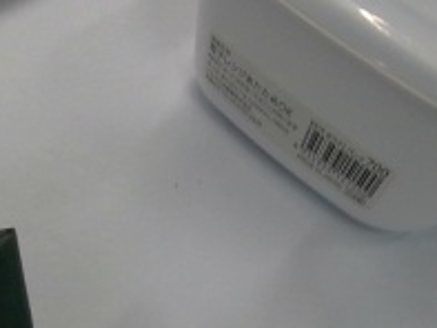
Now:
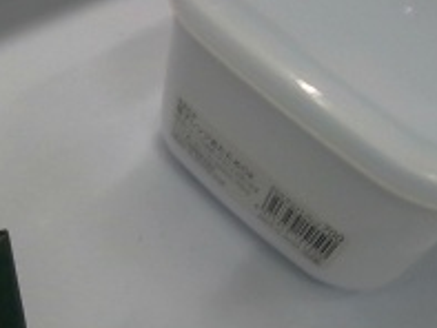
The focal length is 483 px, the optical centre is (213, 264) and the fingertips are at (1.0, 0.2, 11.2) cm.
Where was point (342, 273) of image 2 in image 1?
[389, 213]
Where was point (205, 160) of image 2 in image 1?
[240, 101]
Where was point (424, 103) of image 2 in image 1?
out of view
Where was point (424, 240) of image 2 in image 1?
out of view
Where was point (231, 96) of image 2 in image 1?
[267, 25]
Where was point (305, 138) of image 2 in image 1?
[346, 62]
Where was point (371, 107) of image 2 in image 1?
[421, 20]
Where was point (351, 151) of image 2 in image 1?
[398, 69]
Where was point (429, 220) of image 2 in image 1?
out of view
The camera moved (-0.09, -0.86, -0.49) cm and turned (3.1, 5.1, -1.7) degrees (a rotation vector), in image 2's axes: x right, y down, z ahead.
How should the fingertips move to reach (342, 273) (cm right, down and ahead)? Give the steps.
In image 1: (389, 213)
Lens distortion: small
Corrected for the turn = (389, 213) rotated by (-3.1, -5.1, 1.7) degrees = (342, 245)
Parallax in y = 245 − 273 = -28 px
Pixels from centre = 245 − 264 = -19 px
Depth = (focal length × move down − pixels from centre × move ahead) / parallax = (483 × (-0.86) − (-19) × (-0.49)) / (-28) = (-415.38 − 9.31) / (-28) = -424.69 / (-28) = 15.2 cm
Right of the camera = (x − centre x) × depth / focal length = (342 − 213) × 15.2 / 483 = 4.1 cm
Down from the camera = (y − centre y) × depth / focal length = (273 − 264) × 15.2 / 483 = 0.3 cm
From the fingertips = (right, down, depth) − fingertips = (4.1, 0.3, 15.2) − (1.0, 0.2, 11.2) = (3.1, 0.1, 4.0) cm
Would closing now pinch that exact spot? no
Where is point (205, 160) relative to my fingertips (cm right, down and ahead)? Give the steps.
In image 1: (240, 101)
Lens distortion: small
Corrected for the turn = (240, 101) rotated by (-3.1, -5.1, 1.7) degrees = (201, 130)
Parallax in y = 130 − 160 = -30 px
Pixels from centre = 130 − 264 = -134 px
Depth = (focal length × move down − pixels from centre × move ahead) / parallax = (483 × (-0.86) − (-134) × (-0.49)) / (-30) = (-415.38 − 65.66) / (-30) = -481.04 / (-30) = 16.0 cm
Right of the camera = (x − centre x) × depth / focal length = (205 − 213) × 16.0 / 483 = -0.3 cm
Down from the camera = (y − centre y) × depth / focal length = (160 − 264) × 16.0 / 483 = -3.4 cm
From the fingertips = (right, down, depth) − fingertips = (-0.3, -3.4, 16.0) − (1.0, 0.2, 11.2) = (-1.3, -3.6, 4.8) cm
Would closing now pinch that exact spot? no
